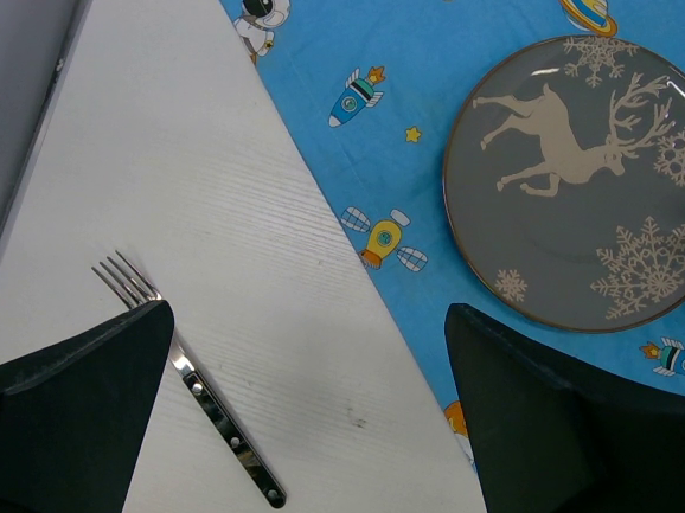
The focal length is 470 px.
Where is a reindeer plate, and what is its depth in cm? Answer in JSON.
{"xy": [576, 167], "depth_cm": 33.8}
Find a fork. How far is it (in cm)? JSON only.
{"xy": [134, 287], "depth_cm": 33.6}
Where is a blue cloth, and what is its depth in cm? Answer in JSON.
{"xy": [379, 19], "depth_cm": 34.4}
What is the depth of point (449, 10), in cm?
34.5
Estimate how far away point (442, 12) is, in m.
0.34
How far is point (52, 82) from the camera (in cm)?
37.9
